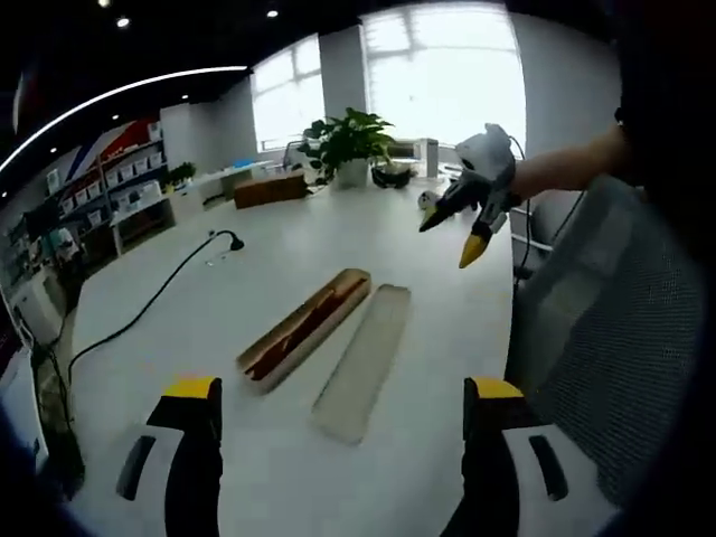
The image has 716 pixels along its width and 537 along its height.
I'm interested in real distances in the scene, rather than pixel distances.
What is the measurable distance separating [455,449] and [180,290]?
1.765 ft

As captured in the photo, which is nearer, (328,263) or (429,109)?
(328,263)

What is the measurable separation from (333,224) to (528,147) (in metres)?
2.445

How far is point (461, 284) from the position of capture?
0.374 meters

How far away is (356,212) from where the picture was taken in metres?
0.708

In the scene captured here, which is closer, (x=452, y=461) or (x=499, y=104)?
(x=452, y=461)

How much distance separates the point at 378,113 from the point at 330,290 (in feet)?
9.392

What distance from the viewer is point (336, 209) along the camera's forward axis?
28.96 inches

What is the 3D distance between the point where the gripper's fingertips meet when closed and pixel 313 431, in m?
0.129

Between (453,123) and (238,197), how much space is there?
2344 mm

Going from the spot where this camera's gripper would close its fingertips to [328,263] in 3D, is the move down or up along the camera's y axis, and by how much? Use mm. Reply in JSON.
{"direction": "up", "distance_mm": 68}

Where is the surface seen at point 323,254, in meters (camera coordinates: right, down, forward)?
(-0.058, -0.038, 0.491)

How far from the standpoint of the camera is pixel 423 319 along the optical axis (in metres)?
0.315

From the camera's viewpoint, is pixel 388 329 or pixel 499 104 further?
pixel 499 104

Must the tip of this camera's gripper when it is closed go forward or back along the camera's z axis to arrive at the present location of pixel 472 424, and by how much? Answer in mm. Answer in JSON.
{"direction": "back", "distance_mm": 57}

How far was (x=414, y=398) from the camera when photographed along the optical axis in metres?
0.217

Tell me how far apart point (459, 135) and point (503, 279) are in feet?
7.917

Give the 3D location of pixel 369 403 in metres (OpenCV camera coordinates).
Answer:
(0.019, 0.134, 0.218)

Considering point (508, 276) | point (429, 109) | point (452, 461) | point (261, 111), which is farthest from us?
point (261, 111)

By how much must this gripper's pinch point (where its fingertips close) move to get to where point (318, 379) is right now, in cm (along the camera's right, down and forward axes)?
(-3.5, 7.0, 12.1)

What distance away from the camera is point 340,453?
172mm

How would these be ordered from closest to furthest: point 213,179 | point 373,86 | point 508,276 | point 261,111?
point 508,276
point 373,86
point 213,179
point 261,111

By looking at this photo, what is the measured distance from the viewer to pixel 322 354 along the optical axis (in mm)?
276

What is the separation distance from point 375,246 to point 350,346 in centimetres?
26.9

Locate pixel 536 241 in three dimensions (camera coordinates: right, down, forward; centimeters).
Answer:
(107.2, -18.3, 105.8)

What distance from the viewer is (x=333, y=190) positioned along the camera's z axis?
966mm

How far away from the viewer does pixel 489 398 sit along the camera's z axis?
0.253 ft
